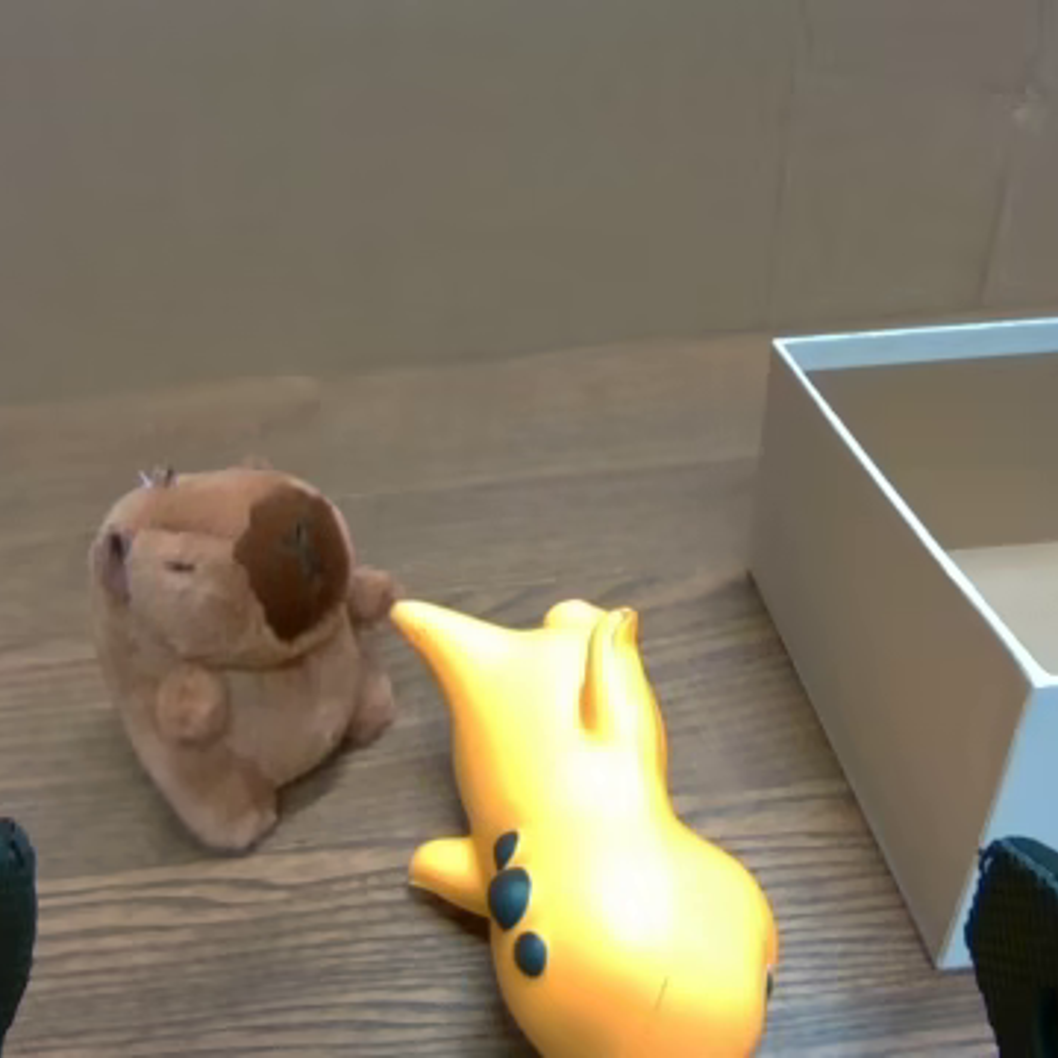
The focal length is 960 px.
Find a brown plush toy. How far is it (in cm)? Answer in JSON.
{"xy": [236, 592], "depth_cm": 25.7}
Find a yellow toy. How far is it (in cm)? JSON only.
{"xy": [621, 906], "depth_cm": 20.1}
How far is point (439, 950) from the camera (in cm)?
26.5
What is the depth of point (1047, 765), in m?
0.205
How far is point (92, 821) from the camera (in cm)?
30.9
